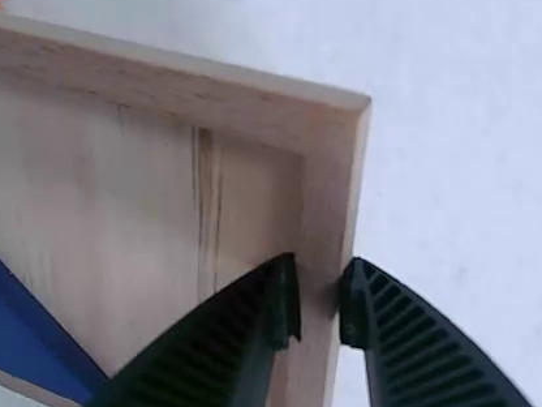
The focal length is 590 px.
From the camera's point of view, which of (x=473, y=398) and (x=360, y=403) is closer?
(x=473, y=398)

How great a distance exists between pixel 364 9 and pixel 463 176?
0.201 feet

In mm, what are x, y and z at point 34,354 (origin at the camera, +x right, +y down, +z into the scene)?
(-70, 45, 188)

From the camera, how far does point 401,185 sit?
0.187m

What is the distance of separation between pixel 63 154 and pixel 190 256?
41 millimetres

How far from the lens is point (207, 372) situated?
0.315ft

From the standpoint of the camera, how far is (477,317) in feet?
0.660

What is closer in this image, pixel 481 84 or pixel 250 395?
pixel 250 395

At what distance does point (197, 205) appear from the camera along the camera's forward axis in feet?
0.481

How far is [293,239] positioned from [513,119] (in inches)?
3.44

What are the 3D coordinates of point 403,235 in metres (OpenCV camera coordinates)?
(0.044, 0.011, 0.192)

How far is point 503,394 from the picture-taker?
85 mm

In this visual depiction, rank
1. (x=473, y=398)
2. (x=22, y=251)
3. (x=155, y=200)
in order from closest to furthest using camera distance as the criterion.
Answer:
(x=473, y=398) → (x=155, y=200) → (x=22, y=251)

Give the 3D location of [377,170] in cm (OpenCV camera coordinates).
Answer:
(3.4, -1.1, 18.6)

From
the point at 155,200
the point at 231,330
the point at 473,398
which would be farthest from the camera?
the point at 155,200

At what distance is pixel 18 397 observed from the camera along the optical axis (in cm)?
21.9

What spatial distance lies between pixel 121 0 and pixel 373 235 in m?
0.105

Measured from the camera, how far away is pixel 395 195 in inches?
7.42

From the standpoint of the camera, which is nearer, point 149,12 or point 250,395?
point 250,395

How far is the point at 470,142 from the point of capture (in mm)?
181

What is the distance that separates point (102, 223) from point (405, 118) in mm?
94

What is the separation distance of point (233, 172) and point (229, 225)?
0.047 feet

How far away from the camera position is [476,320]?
20.2 cm
